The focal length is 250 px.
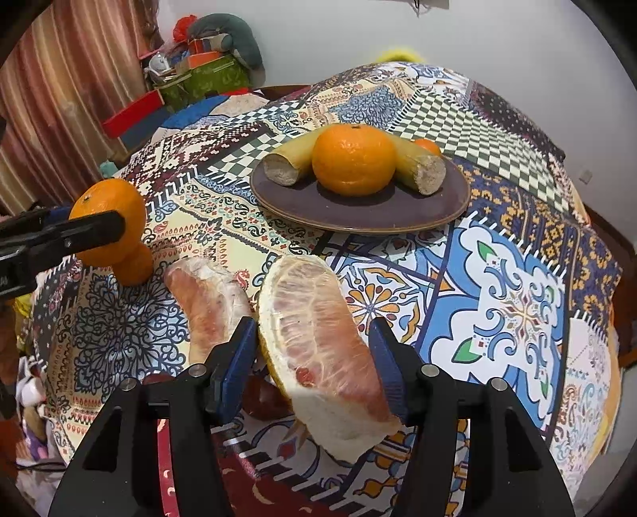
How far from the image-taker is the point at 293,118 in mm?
310

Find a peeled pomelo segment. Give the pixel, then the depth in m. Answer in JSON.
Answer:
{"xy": [319, 338], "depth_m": 0.111}

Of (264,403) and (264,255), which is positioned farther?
(264,255)

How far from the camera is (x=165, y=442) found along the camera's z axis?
0.09 metres

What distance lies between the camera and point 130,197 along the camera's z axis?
0.12m

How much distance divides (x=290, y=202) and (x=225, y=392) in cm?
14.3

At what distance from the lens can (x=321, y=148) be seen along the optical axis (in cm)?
16.7

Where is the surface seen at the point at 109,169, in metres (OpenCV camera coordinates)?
(-1.255, -0.588, 1.064)

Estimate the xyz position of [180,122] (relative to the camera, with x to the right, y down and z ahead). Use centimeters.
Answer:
(-49.3, -53.8, 72.7)

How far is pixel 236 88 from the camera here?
1238 mm

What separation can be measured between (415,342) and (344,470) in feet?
0.25

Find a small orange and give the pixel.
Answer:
[428, 145]

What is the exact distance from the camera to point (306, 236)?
17.7 cm

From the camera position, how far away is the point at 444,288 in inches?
5.28

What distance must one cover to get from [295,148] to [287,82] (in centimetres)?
152.8

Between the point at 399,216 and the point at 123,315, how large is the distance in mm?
218

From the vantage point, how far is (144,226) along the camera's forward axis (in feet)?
0.45

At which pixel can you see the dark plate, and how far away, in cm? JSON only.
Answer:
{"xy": [358, 215], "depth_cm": 17.1}

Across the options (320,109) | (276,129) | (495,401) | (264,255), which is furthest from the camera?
(320,109)

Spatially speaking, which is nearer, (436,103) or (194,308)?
(194,308)
